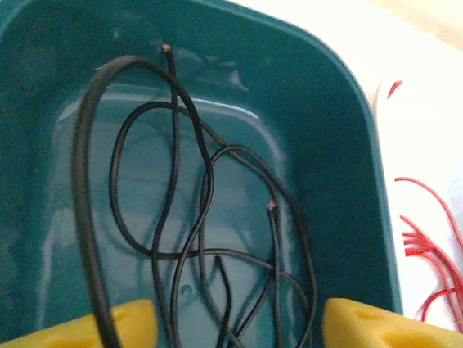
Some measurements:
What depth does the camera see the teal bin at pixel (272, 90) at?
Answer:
178 millimeters
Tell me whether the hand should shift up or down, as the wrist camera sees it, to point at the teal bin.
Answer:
Up
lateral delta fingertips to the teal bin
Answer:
Right by 19 millimeters
